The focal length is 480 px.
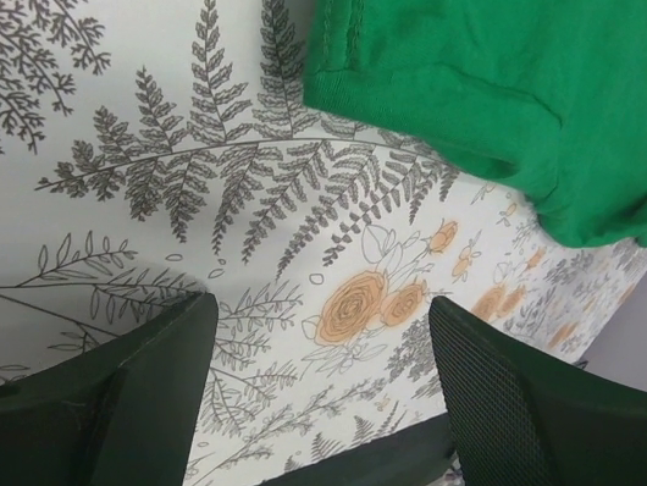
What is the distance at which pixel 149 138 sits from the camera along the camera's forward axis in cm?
11.1

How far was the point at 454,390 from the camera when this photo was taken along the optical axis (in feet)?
0.393

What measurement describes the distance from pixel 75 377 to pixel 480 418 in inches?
3.13

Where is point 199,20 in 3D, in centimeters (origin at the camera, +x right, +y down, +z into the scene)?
(-2.7, -4.8, 10.4)

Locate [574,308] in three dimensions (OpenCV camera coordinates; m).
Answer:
(0.264, 0.069, 0.500)

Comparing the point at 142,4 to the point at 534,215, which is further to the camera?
the point at 534,215

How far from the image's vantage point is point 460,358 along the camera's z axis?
0.115 meters

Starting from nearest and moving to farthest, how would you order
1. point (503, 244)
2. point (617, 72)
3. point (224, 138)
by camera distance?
point (224, 138) → point (617, 72) → point (503, 244)

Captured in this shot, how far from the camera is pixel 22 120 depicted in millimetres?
93

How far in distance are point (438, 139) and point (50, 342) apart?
0.406 feet

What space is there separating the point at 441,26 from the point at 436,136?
3.2cm

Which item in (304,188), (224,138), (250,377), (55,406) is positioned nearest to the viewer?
(55,406)

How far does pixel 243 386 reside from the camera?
19.1 cm

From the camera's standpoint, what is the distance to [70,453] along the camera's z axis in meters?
0.067

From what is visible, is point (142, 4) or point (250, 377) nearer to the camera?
point (142, 4)

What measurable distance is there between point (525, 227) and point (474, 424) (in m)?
0.210

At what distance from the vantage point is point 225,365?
0.175m

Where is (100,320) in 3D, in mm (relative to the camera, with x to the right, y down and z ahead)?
(-61, 21, 130)

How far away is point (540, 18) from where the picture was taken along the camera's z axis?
0.526 ft

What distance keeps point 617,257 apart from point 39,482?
21.74 inches

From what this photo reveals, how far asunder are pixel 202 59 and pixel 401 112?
0.054 m

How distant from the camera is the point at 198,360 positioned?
0.134m

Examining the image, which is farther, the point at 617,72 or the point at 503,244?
the point at 503,244
